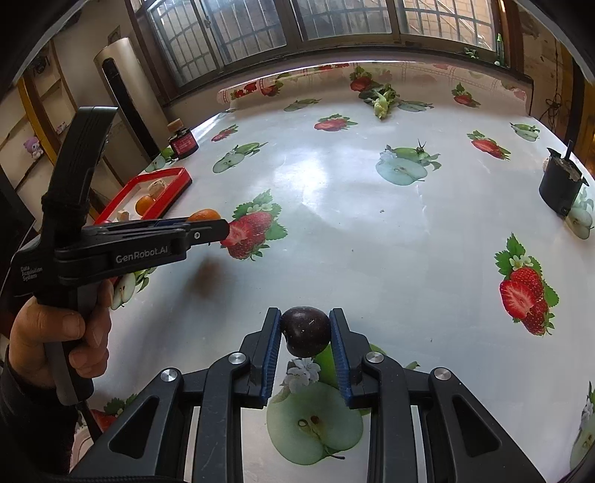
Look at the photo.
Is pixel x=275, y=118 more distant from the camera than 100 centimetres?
No.
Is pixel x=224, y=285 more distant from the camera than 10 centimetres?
Yes.
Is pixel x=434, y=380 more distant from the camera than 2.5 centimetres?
Yes.
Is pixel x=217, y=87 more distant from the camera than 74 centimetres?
Yes.
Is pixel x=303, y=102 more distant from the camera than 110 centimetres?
No.
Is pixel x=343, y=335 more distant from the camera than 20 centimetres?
No.
